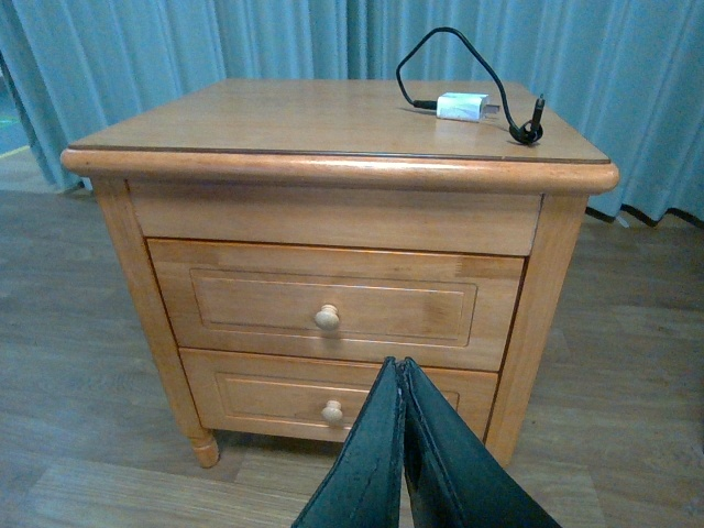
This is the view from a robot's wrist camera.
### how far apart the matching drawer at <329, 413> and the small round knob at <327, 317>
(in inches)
Approximately 6.0 inches.

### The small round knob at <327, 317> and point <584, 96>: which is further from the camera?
Point <584, 96>.

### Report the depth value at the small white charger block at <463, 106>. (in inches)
Approximately 17.8 inches.

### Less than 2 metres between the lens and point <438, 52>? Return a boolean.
True

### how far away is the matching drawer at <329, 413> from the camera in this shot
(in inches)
Approximately 21.0 inches.

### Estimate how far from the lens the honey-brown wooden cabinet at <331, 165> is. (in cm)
Approximately 37.0 centimetres.

